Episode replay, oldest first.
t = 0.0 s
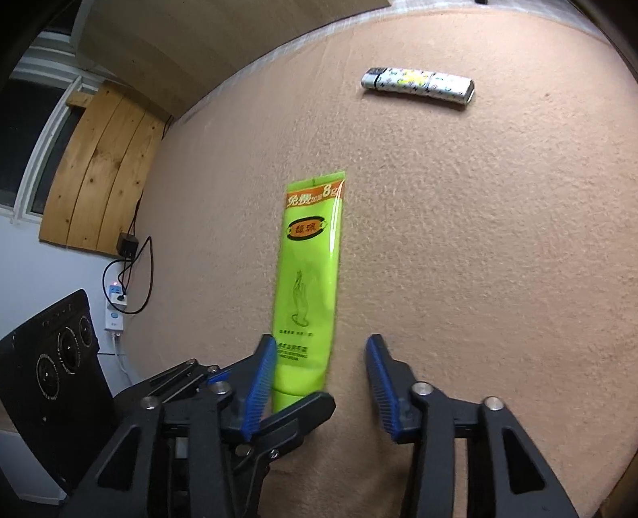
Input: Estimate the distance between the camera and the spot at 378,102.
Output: Looks like 152 millimeters.
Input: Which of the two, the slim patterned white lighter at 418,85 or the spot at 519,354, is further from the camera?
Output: The slim patterned white lighter at 418,85 sits farther back.
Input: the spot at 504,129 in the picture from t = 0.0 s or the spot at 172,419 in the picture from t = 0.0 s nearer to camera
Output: The spot at 172,419 in the picture from t = 0.0 s is closest.
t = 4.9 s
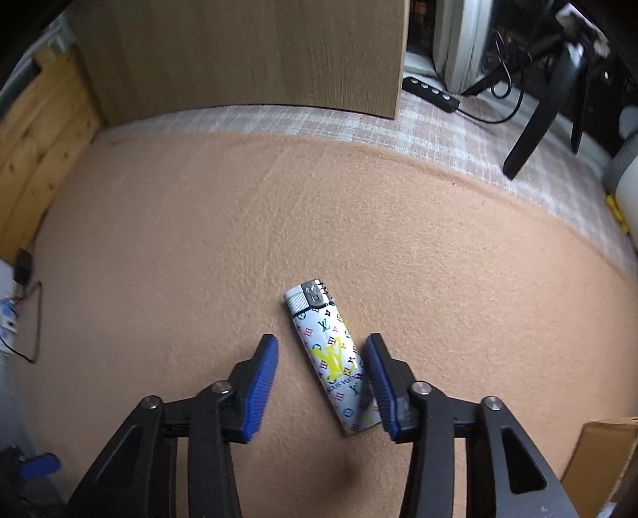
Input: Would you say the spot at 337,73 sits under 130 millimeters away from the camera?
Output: No.
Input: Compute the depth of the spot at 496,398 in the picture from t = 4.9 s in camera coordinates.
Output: About 61 millimeters.
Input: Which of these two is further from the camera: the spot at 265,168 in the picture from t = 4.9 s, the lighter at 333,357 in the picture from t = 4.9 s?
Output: Farther: the spot at 265,168 in the picture from t = 4.9 s
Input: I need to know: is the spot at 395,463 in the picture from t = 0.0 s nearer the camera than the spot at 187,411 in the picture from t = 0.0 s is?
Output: No.
